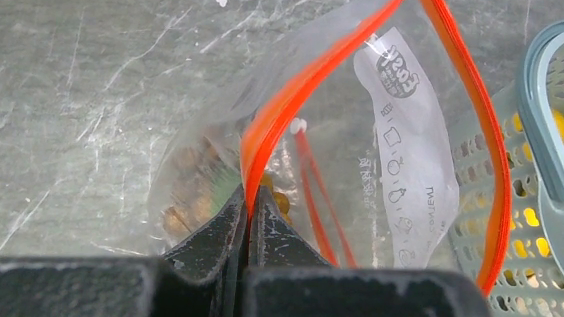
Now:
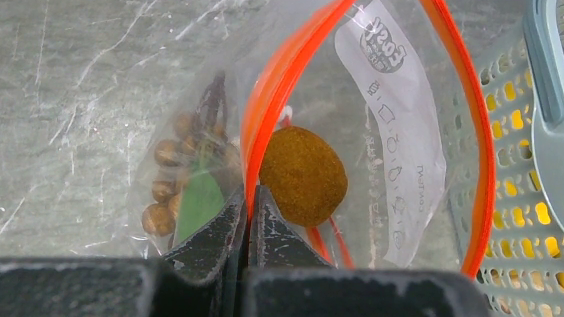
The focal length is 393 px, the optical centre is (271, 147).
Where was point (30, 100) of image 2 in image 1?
[61, 99]
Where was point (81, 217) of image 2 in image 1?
[102, 212]
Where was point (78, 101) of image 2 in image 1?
[106, 103]
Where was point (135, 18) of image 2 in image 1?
[164, 30]
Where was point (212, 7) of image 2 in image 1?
[236, 25]
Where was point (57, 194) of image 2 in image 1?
[80, 189]
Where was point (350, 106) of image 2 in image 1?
[359, 126]
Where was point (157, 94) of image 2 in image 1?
[180, 102]
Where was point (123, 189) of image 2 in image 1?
[143, 188]
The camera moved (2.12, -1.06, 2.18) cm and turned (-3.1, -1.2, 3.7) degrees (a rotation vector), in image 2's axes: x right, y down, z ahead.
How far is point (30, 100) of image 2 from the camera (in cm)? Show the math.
Match in image 1: (61, 99)
Lens distortion: small
With the camera's turn undone = (61, 99) rotated by (3.1, 1.2, -3.7) degrees = (67, 91)
Disparity in x = 67 - 30 = 37 px
Pixels from centre = 67 - 271 = -204 px
Depth = (focal length * move right - pixels from centre * move ahead) / disparity = (393 * 2.12 - (-204) * 2.18) / 37 = (833.16 - (-444.72)) / 37 = 1277.88 / 37 = 34.5 cm
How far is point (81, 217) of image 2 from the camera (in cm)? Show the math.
Match in image 1: (102, 212)
Lens distortion: small
With the camera's turn undone = (102, 212) rotated by (3.1, 1.2, -3.7) degrees = (117, 200)
Disparity in x = 117 - 81 = 36 px
Pixels from centre = 117 - 271 = -154 px
Depth = (focal length * move right - pixels from centre * move ahead) / disparity = (393 * 2.12 - (-154) * 2.18) / 36 = (833.16 - (-335.72)) / 36 = 1168.88 / 36 = 32.5 cm
